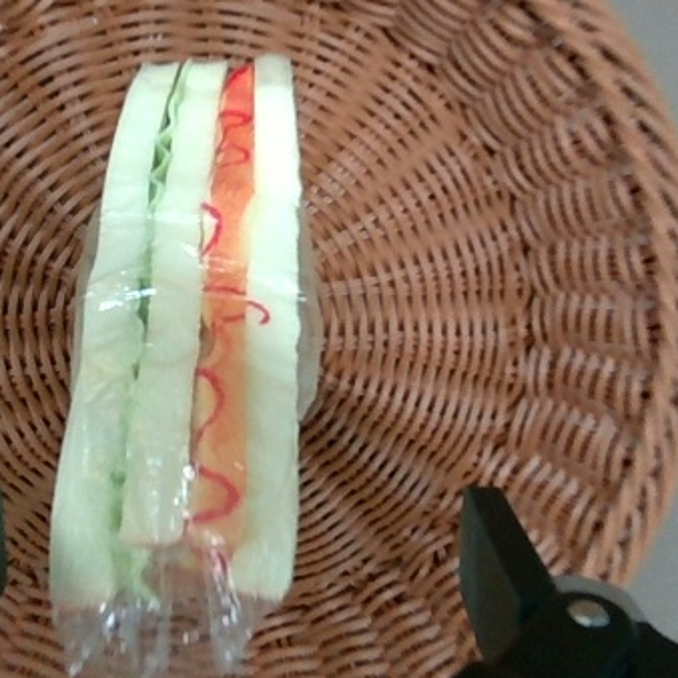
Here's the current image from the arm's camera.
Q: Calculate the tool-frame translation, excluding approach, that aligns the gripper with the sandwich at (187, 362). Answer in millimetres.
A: Left: 11 mm and up: 27 mm.
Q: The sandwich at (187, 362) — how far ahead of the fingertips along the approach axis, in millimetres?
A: 9 mm.
